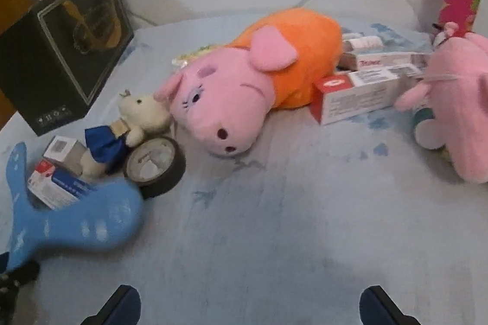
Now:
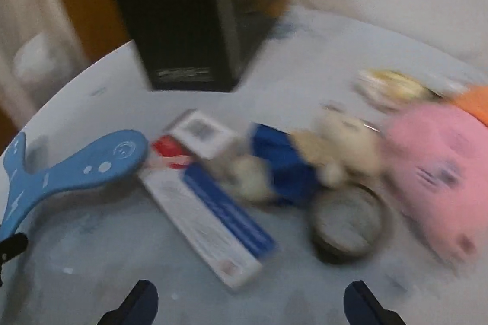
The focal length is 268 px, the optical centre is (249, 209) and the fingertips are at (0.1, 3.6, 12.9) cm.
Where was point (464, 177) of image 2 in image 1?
[203, 90]
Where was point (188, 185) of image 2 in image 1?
[54, 182]
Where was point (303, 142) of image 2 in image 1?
[115, 126]
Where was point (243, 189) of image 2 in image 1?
[84, 170]
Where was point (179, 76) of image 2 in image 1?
[50, 118]
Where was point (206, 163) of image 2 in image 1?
[63, 165]
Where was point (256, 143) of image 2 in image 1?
[86, 139]
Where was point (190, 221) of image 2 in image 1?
[57, 202]
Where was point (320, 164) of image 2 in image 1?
[125, 134]
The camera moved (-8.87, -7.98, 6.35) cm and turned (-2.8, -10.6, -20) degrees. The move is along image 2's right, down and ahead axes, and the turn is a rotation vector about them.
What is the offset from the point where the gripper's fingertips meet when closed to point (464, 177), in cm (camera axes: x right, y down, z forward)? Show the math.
In image 1: (203, 90)
Lens distortion: too large to triangulate
Depth ≈ 11.8 cm
Right of the camera ≈ 12.5 cm
Down from the camera ≈ -1.9 cm
Offset = (right, down, depth) - fingertips = (12.5, -1.9, 11.8) - (0.1, 3.6, 12.9) = (12.4, -5.5, -1.1) cm
Between the fingers? no
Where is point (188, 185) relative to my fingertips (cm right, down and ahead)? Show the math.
In image 1: (54, 182)
Lens distortion: too large to triangulate
Depth ≈ 18.1 cm
Right of the camera = (x - centre x) · depth / focal length = (188 - 249) · 18.1 / 268 = -4.1 cm
Down from the camera = (y - centre y) · depth / focal length = (185 - 209) · 18.1 / 268 = -1.6 cm
Offset = (right, down, depth) - fingertips = (-4.1, -1.6, 18.1) - (0.1, 3.6, 12.9) = (-4.2, -5.2, 5.2) cm
Between the fingers? no
